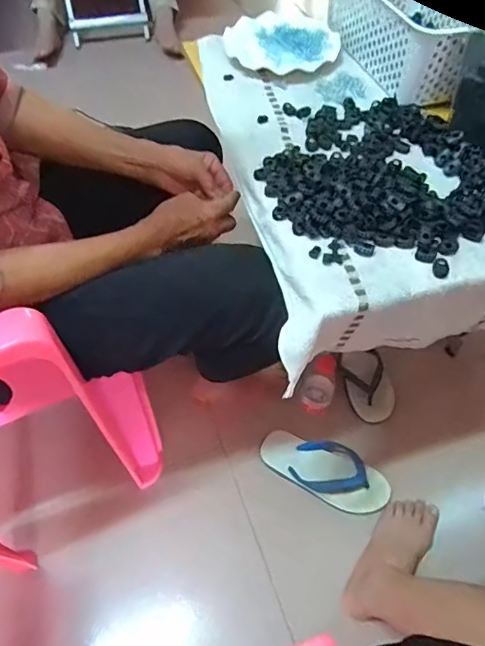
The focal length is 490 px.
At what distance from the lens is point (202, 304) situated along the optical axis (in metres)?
0.57

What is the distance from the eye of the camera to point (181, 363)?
91.4 cm

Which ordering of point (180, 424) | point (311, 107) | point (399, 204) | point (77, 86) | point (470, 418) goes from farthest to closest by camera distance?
point (77, 86)
point (470, 418)
point (180, 424)
point (311, 107)
point (399, 204)

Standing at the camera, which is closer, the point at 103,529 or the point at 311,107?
the point at 311,107

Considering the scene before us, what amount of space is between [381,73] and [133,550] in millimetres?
851

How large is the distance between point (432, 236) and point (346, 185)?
112mm

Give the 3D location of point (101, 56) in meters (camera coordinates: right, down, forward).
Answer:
(-0.473, -0.897, 1.655)

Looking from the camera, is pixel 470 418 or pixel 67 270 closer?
pixel 67 270

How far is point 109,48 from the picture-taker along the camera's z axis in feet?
5.42

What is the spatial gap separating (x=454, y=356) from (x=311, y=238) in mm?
628

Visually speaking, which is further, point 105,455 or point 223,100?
point 105,455

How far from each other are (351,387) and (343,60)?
0.57 meters

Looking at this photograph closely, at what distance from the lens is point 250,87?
717mm

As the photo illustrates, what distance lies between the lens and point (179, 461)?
945mm

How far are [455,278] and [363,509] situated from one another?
49.0 centimetres

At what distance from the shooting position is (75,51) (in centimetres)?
163.1

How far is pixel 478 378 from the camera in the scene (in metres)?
1.02

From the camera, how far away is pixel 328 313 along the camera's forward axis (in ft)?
1.62

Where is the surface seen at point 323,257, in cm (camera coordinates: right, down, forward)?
(8.8, -7.1, 52.8)

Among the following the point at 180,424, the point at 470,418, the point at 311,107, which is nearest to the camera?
the point at 311,107

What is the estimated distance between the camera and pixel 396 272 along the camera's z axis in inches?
20.35

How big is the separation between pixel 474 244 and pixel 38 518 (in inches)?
31.06

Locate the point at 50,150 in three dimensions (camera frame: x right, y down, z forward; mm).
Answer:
(-274, -246, 703)
